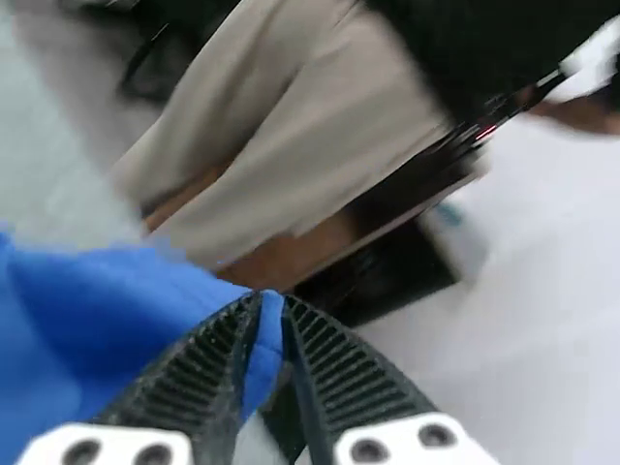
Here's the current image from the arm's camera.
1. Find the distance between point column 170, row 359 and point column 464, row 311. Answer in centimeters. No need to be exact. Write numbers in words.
One hundred thirty-six centimetres
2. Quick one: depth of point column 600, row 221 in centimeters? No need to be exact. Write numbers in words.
One hundred twenty-one centimetres
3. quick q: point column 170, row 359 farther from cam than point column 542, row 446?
No
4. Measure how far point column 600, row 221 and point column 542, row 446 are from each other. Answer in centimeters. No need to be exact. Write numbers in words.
Sixty-one centimetres
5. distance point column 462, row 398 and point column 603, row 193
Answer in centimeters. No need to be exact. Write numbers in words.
Seventy centimetres
